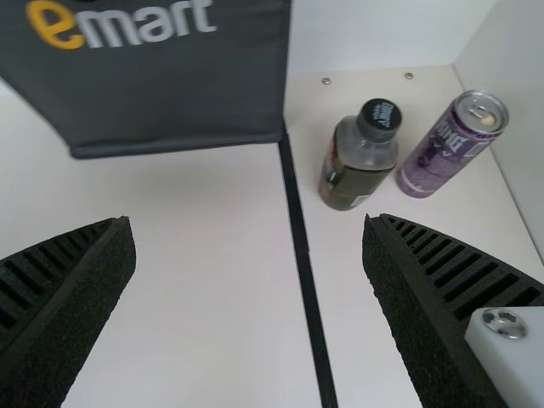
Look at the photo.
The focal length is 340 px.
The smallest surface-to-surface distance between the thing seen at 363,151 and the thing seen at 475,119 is 58 millimeters.
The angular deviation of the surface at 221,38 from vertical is 3°.
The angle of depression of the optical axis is 66°.
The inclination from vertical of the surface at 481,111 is 87°.
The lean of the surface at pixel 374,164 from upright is 29°.
